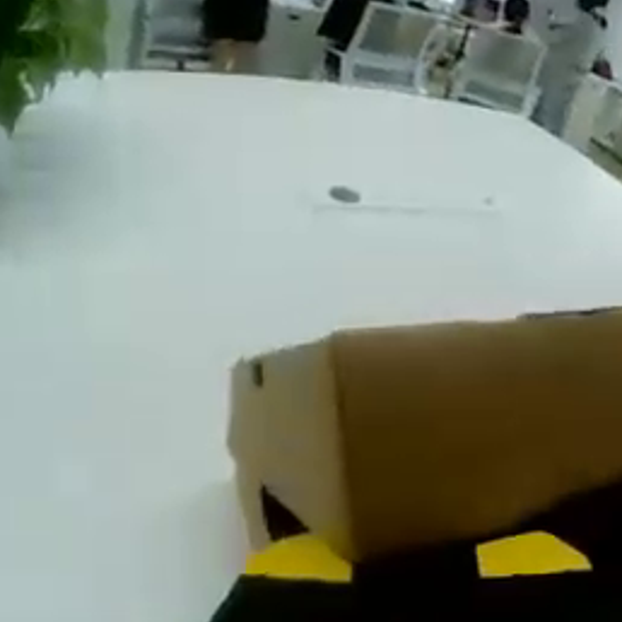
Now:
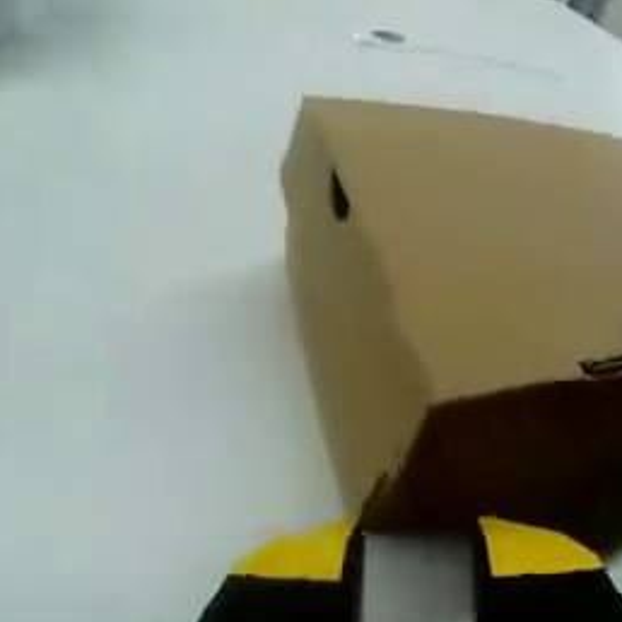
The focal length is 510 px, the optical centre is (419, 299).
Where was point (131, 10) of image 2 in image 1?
[98, 167]
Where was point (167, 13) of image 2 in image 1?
[132, 171]
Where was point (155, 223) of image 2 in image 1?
[126, 436]
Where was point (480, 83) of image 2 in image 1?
[437, 241]
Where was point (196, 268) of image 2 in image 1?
[166, 487]
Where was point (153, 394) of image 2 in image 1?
[138, 606]
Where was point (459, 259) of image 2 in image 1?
hidden
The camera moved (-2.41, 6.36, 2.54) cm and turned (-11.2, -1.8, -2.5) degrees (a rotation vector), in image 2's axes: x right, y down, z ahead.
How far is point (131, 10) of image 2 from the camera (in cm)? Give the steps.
In image 1: (98, 167)
Lens distortion: too large to triangulate
Estimated depth ≈ 44.8 cm
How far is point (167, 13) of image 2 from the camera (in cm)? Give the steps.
In image 1: (132, 171)
Lens distortion: too large to triangulate
Estimated depth ≈ 45.9 cm
